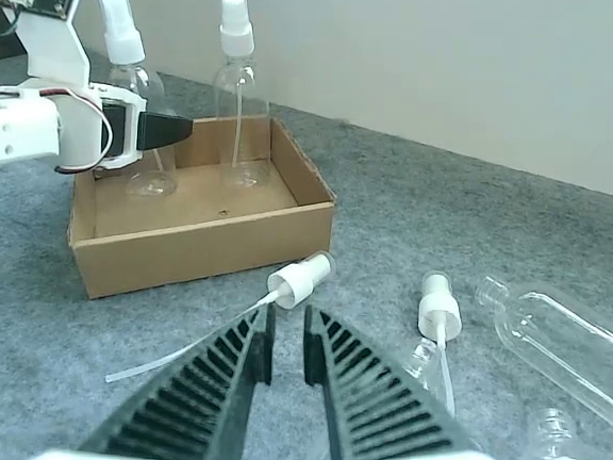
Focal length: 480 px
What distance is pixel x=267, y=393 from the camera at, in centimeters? 23.9 cm
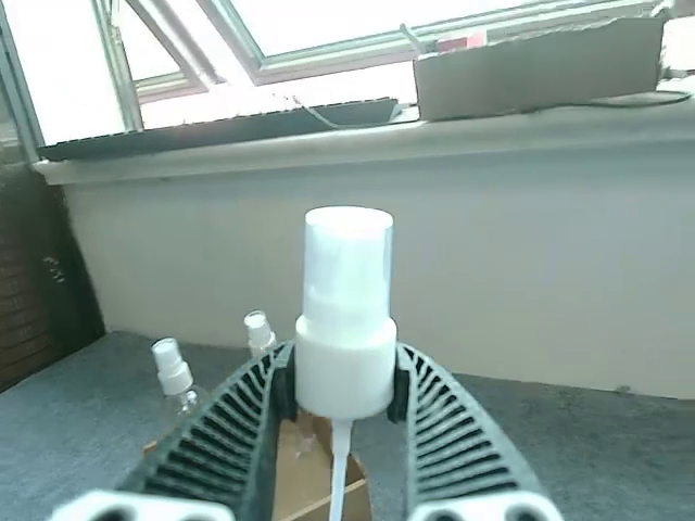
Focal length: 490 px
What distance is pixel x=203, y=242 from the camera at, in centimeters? 62.5 cm
